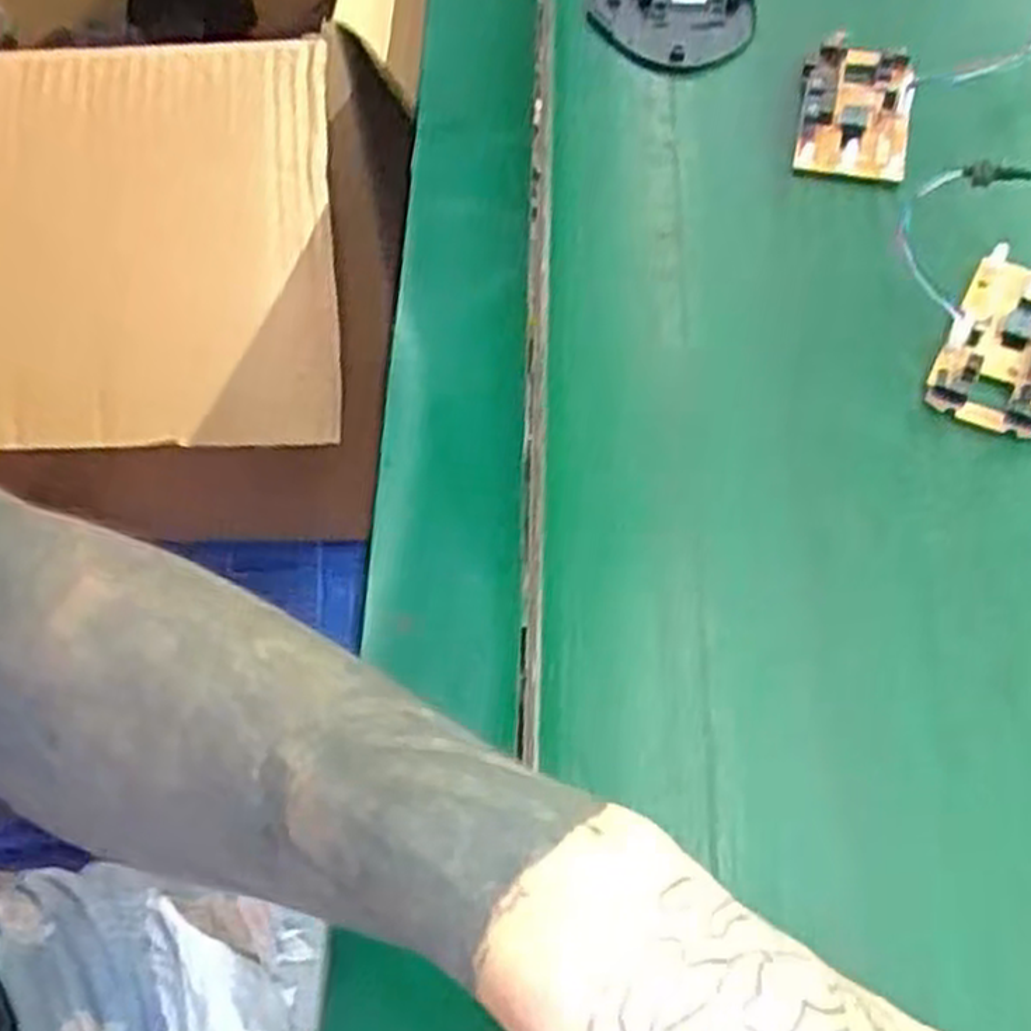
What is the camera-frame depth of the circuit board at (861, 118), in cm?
46.2
